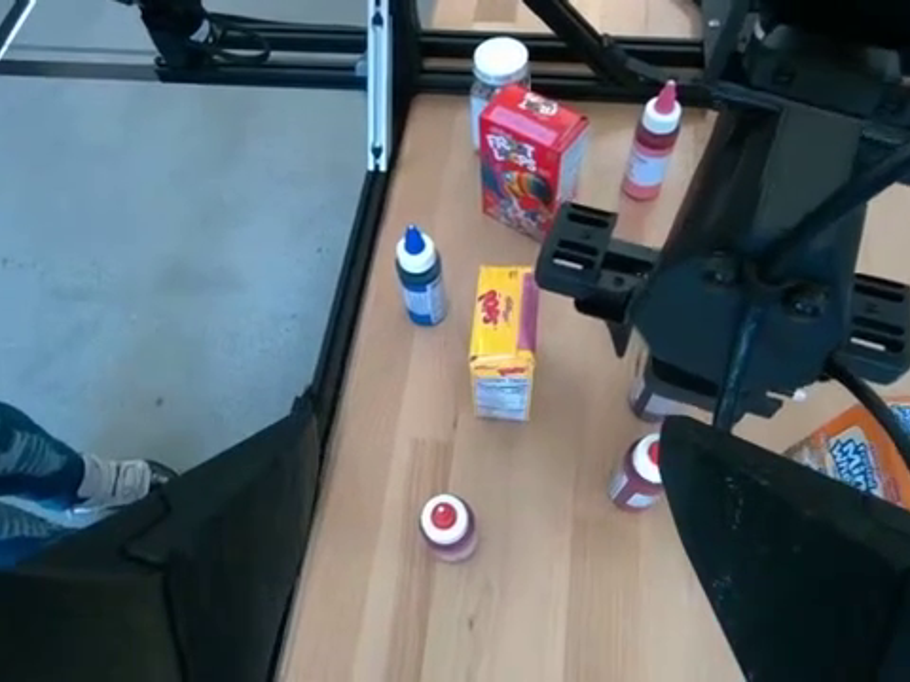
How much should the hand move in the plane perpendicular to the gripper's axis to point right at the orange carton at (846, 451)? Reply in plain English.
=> 9.4 inches right and 5.6 inches down in the end effector's frame.
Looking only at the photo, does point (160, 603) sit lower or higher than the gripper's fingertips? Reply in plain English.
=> In the photo, point (160, 603) appears lower than the gripper's fingertips.
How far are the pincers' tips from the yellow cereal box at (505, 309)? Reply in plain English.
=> Looks like 11.1 inches.
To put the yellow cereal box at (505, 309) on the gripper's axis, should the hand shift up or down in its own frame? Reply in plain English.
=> In the gripper's own frame, pointing straight at the yellow cereal box at (505, 309) requires the gripper to move down.
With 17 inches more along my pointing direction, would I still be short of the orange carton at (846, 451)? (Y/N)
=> N
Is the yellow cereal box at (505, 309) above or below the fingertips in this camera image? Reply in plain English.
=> In the camera image, the yellow cereal box at (505, 309) is above the fingertips.
